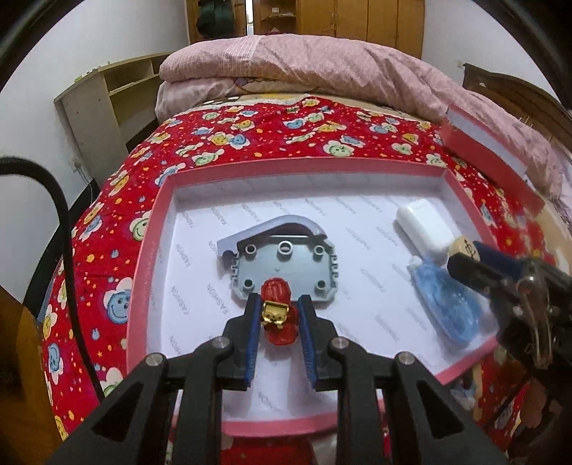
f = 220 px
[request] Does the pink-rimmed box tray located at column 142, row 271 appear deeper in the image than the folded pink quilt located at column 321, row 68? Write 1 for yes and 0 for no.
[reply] 0
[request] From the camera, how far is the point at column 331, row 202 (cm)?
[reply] 18.0 centimetres
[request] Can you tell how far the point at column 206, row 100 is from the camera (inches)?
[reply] 20.2 inches
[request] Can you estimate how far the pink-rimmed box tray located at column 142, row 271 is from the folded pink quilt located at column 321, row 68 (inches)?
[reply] 25.5 inches
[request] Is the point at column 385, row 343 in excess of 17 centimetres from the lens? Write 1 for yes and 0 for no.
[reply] 0
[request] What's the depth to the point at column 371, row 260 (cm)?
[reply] 15.0 centimetres
